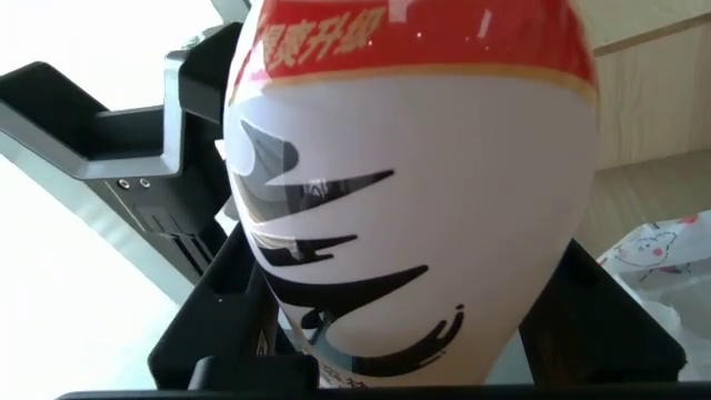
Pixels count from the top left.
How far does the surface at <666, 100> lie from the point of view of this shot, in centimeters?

Close to 64.1 centimeters.

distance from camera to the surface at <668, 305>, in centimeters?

Roughly 52.7 centimeters.

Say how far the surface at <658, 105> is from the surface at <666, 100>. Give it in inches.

My estimate is 0.5 inches.

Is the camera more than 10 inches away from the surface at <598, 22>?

yes

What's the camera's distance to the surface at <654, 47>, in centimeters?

59.7 centimeters, roughly.

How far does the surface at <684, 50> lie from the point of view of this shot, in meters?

About 0.589 meters.

